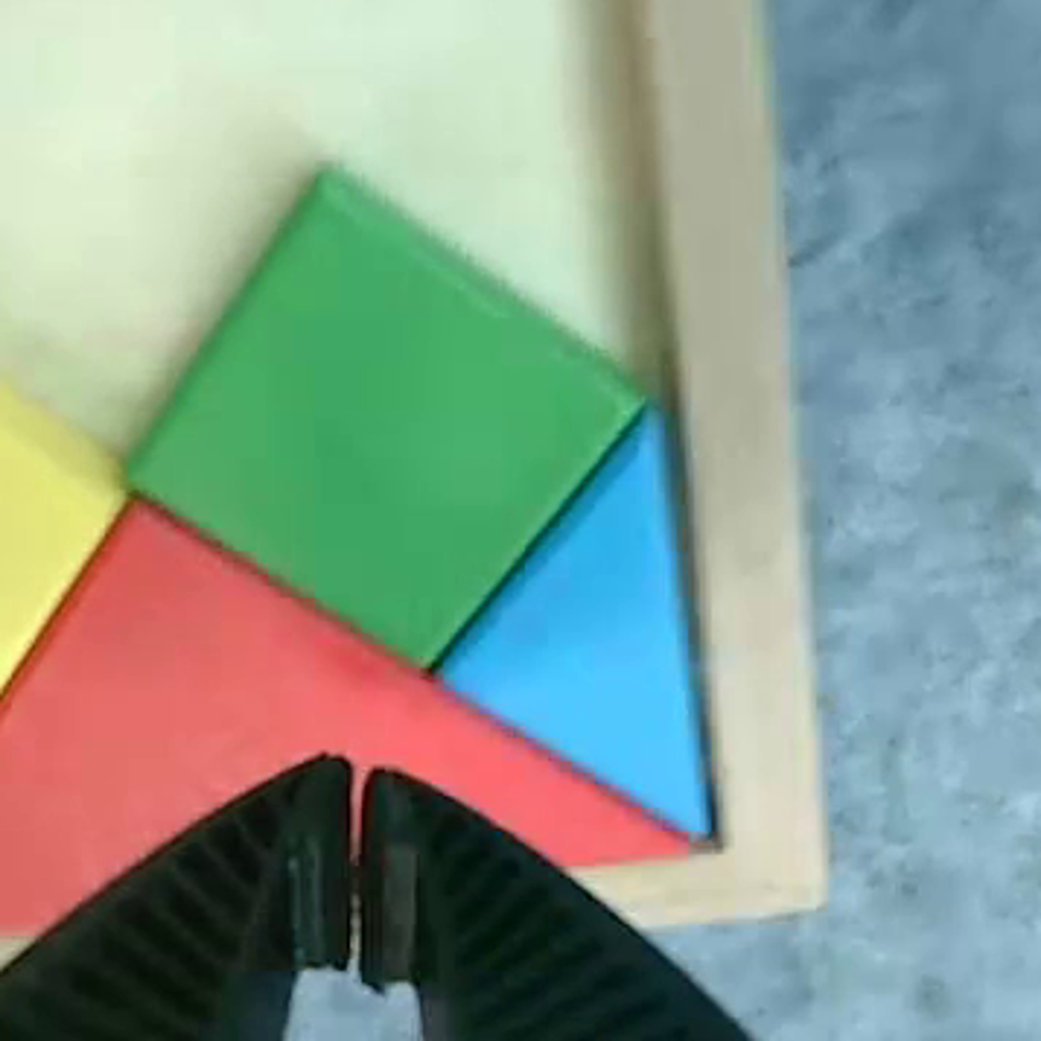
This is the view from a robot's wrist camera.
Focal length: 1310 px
Seen in the photo, is the red triangle at (179, 680) positioned left or right of the green square at (386, 421)? Answer: left
Is the green square at (386, 421) wider than a width of 0.018m? Return a boolean. Answer: true
In image coordinates, must the green square at (386, 421) move up or down to reach the red triangle at (179, 680)? Answer: down
